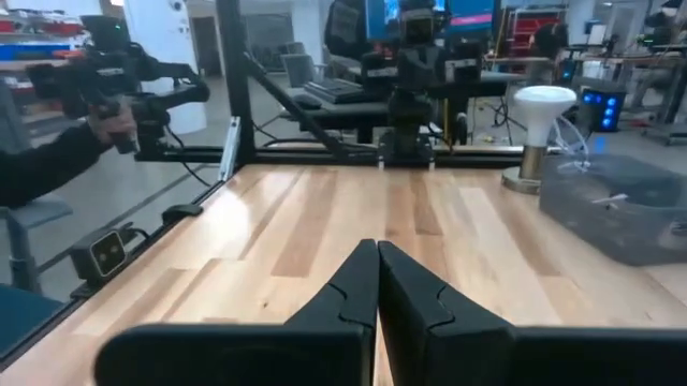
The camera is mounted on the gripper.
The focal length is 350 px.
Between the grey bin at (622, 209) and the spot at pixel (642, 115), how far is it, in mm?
5025 millimeters
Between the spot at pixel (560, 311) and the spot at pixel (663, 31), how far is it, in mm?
5237 millimeters
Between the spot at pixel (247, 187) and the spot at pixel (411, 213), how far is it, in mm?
321 millimeters
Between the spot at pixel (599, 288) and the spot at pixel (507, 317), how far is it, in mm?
126 millimeters
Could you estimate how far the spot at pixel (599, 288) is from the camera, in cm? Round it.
38 centimeters
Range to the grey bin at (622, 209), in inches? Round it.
16 inches
